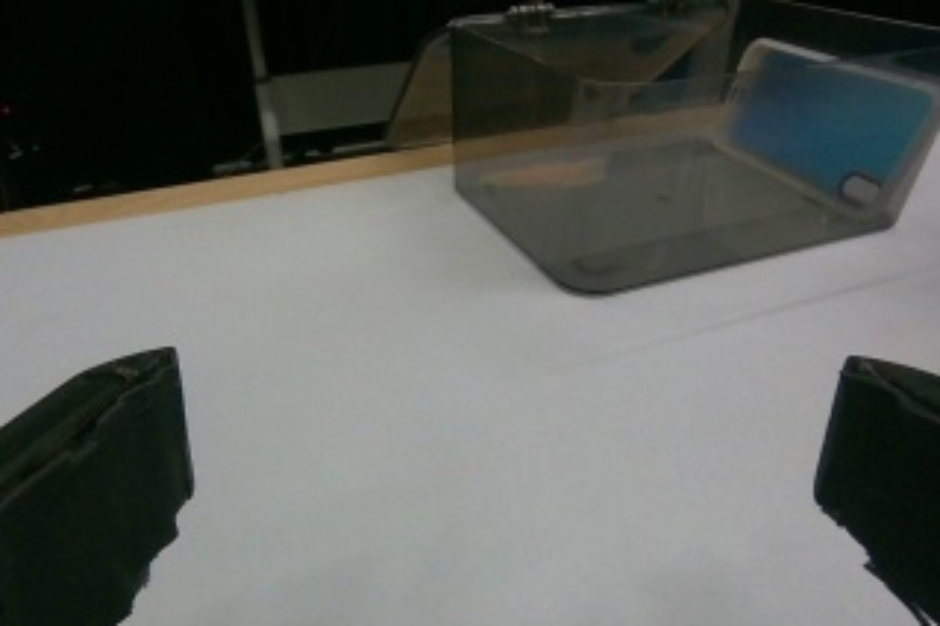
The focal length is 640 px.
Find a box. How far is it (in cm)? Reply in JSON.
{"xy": [691, 136], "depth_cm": 27.4}
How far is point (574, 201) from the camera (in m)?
0.28
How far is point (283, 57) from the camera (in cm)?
159.4
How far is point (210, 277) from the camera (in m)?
0.33
